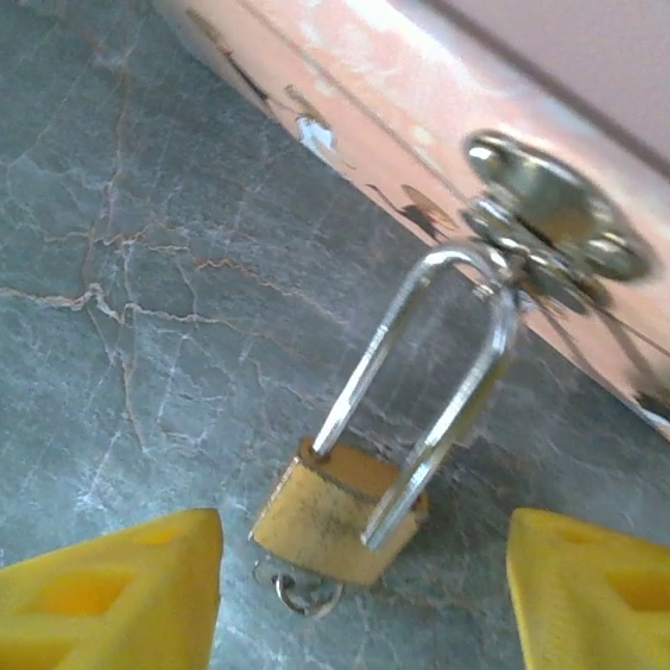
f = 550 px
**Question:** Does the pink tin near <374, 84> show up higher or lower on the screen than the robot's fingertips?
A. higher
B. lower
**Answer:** A

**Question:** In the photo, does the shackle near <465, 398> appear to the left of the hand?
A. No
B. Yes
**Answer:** A

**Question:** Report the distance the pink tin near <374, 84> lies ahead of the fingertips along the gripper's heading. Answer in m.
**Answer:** 0.007 metres.

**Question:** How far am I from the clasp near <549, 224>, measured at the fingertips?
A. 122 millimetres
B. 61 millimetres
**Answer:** B

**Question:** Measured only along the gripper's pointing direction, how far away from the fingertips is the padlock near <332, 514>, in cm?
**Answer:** 1.2 centimetres.

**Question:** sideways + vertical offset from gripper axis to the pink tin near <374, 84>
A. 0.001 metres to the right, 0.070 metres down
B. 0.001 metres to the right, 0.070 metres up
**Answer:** B

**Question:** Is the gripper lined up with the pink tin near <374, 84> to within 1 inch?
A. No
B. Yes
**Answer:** A

